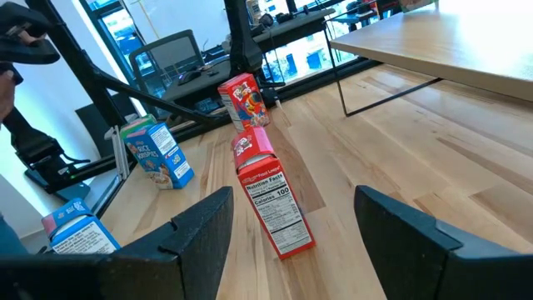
The red box located at (261,174): which way does the blue cereal box located at (151,142) have to move to get there, right or left?
A: left
B: right
Answer: B: right
Quick check: is the red box located at (261,174) more than 0.7 inches wide?
A: Yes
B: No
Answer: A: Yes
would the blue cereal box located at (151,142) travel farther from the camera or closer to it on its way to the red box located at (261,174)?
A: farther
B: closer
Answer: B: closer
